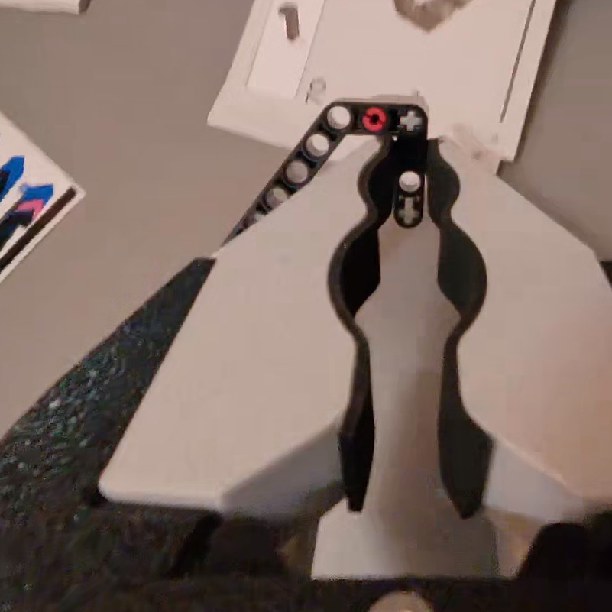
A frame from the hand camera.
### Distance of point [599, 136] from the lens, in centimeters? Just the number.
18

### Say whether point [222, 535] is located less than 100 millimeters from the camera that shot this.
yes

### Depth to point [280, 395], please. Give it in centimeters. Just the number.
8

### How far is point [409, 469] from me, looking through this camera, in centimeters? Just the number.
18

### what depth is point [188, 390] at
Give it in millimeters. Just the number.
81

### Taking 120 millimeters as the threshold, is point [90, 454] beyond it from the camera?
no

